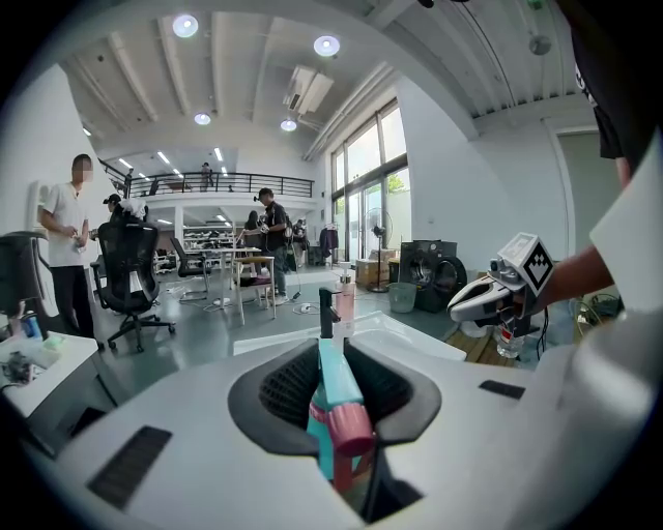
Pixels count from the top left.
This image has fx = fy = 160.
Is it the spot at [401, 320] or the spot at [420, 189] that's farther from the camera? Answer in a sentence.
Looking at the spot at [401, 320] and the spot at [420, 189], the one further back is the spot at [420, 189].
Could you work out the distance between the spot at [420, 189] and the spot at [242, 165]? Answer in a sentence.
The estimated distance from the spot at [242, 165] to the spot at [420, 189] is 6.42 m.
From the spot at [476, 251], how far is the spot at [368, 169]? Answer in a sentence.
The vector from the spot at [476, 251] to the spot at [368, 169] has a length of 3.69 m.
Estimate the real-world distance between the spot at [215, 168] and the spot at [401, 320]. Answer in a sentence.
The Euclidean distance from the spot at [215, 168] to the spot at [401, 320] measures 9.22 m.
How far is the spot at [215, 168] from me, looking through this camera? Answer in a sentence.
The scene depth at the spot at [215, 168] is 5.83 m.
